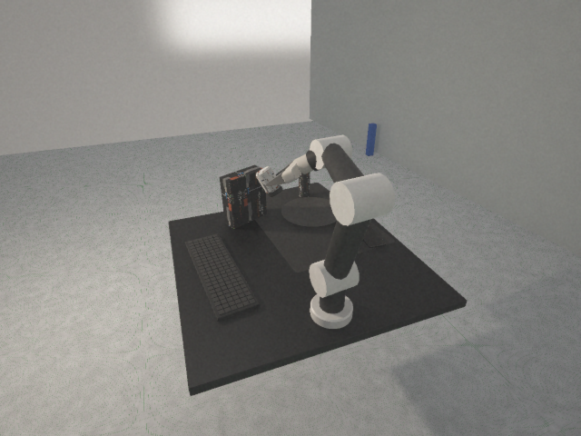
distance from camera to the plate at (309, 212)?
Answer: 1.52 m
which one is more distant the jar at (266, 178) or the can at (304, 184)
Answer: The can
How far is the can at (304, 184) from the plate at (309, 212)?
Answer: 0.16 m
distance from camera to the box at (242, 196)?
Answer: 1.38 m
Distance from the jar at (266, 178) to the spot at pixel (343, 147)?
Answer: 0.29 m
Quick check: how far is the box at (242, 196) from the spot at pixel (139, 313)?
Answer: 1.32 m
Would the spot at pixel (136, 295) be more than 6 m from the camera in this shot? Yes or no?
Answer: No
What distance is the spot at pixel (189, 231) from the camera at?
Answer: 1.40 m
